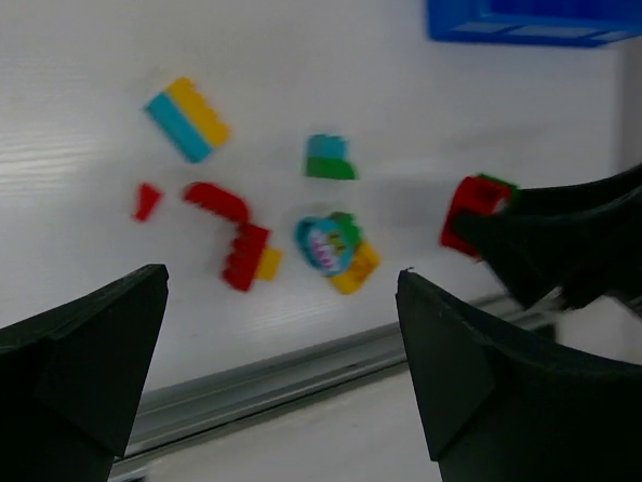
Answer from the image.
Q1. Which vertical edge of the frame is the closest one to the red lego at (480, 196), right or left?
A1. Right

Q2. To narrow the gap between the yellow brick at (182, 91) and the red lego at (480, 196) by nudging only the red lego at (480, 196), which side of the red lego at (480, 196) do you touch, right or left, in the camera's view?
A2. Right

